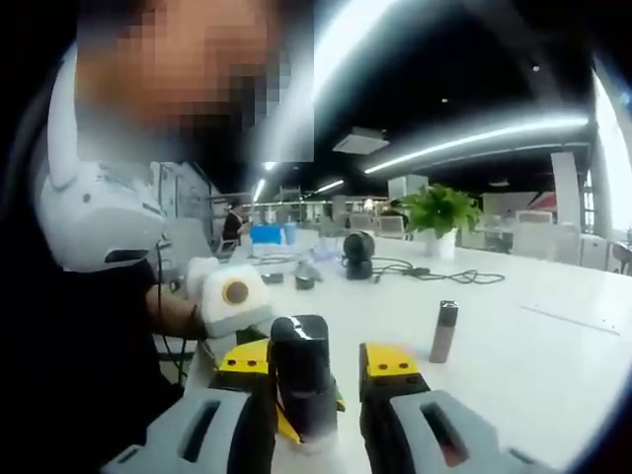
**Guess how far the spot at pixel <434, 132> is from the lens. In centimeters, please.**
approximately 325.9 centimeters

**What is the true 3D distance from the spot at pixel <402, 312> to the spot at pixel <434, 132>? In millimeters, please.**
approximately 4171 millimeters

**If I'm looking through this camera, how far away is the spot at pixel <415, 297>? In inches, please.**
approximately 17.2 inches

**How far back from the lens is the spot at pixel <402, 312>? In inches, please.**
approximately 14.6 inches

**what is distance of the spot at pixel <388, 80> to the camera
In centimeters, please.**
approximately 206.5 centimeters

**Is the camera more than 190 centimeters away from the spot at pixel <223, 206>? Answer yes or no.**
yes

